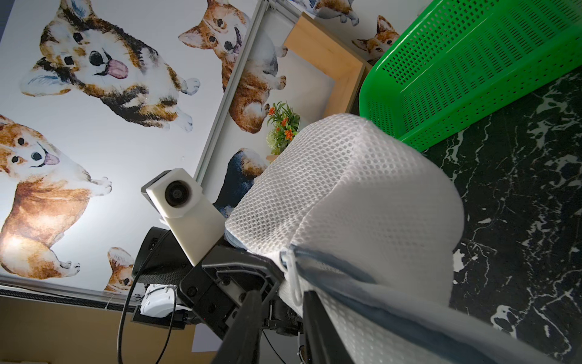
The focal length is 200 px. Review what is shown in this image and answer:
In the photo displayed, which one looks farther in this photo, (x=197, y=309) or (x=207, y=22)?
(x=207, y=22)

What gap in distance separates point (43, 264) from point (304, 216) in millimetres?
891

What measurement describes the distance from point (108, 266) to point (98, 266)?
2.6cm

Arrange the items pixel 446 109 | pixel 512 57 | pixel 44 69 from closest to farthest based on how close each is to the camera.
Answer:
1. pixel 446 109
2. pixel 512 57
3. pixel 44 69

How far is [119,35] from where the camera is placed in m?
0.579

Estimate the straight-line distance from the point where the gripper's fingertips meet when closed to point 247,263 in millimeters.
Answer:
48

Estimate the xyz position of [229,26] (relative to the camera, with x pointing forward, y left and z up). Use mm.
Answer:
(657, 171, 475)

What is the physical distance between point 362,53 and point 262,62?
37.1 cm

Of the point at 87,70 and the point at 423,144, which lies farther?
the point at 87,70

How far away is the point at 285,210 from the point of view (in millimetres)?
144

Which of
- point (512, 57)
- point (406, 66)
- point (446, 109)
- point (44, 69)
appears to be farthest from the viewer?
point (44, 69)

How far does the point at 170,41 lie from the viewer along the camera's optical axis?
2.021ft

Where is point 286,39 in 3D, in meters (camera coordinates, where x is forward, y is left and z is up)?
(0.667, -0.014, 0.443)

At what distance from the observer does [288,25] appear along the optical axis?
2.316ft

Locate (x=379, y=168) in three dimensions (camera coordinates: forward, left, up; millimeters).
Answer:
(128, -61, 9)

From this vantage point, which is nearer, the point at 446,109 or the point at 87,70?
the point at 446,109

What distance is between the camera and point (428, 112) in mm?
447

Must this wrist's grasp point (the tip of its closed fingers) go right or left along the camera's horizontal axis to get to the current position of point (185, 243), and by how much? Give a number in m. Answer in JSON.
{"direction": "left", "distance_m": 0.086}

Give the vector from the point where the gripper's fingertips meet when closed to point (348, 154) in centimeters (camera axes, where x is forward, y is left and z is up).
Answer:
(4.2, -4.4, 7.0)

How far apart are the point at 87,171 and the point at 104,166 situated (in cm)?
4.4

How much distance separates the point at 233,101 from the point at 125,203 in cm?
46.0

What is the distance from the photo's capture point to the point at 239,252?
0.150 meters

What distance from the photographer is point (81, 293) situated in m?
0.637

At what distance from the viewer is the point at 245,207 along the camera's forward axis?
0.527ft

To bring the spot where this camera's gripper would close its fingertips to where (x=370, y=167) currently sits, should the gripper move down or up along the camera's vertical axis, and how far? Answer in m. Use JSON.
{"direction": "up", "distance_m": 0.061}

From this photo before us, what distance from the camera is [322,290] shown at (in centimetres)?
9.1

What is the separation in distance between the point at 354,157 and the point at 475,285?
0.314 meters
